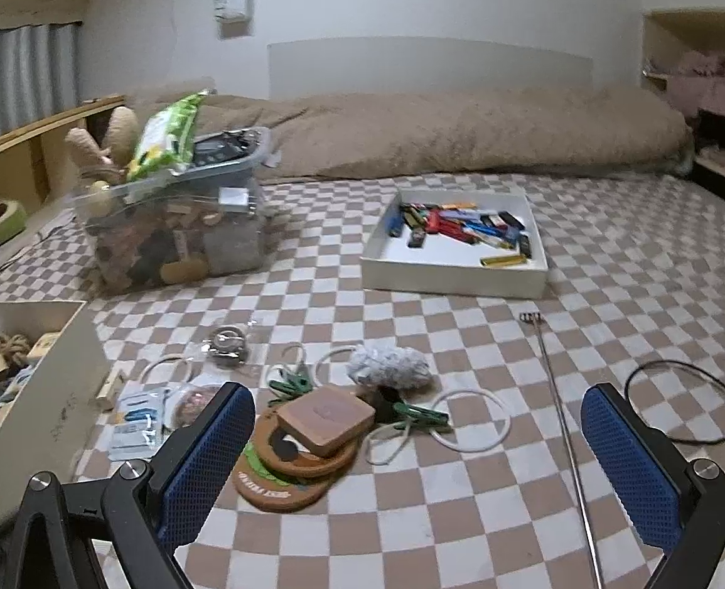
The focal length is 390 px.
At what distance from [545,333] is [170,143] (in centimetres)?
58.9

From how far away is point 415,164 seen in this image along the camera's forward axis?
0.97 metres

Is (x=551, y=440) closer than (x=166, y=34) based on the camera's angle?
Yes

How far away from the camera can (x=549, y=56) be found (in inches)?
41.65

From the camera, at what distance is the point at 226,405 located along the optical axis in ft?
0.33

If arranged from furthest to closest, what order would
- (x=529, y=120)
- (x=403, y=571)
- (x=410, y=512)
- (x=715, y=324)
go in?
(x=529, y=120), (x=715, y=324), (x=410, y=512), (x=403, y=571)

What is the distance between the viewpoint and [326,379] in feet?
1.37

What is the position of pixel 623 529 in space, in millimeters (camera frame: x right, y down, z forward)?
(198, 194, 215)

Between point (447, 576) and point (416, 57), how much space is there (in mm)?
1332

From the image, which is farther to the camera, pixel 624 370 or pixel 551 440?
pixel 624 370

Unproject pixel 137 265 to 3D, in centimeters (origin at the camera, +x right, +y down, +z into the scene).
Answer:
(-40.6, -4.6, 60.8)

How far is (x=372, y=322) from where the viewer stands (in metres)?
0.50

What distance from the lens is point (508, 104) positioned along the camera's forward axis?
93.9 centimetres

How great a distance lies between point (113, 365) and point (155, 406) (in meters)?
0.14

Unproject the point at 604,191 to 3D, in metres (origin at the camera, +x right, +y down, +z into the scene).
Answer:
(0.625, -0.268, 0.841)

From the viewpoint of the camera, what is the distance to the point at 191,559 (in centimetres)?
23.6

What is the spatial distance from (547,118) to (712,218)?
21.02 inches

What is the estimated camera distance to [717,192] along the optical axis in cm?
78.8

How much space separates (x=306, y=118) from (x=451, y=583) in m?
1.12

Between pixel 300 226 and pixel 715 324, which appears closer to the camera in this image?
pixel 715 324

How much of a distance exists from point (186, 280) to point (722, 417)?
80.0 cm

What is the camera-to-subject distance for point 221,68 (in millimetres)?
1142

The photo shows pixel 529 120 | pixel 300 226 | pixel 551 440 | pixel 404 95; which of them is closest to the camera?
pixel 551 440
